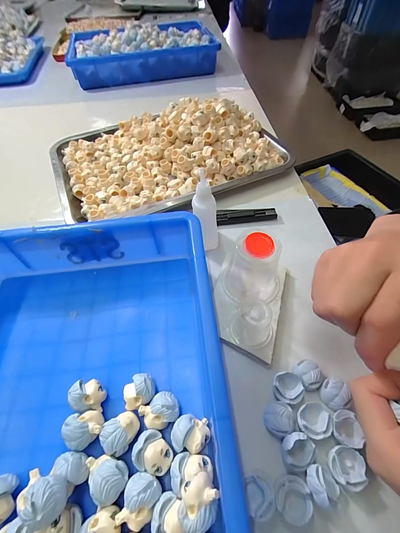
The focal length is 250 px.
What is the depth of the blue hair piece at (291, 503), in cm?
16.6
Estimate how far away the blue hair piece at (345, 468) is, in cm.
17.5
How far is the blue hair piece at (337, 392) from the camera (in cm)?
20.2
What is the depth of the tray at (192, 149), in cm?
39.6
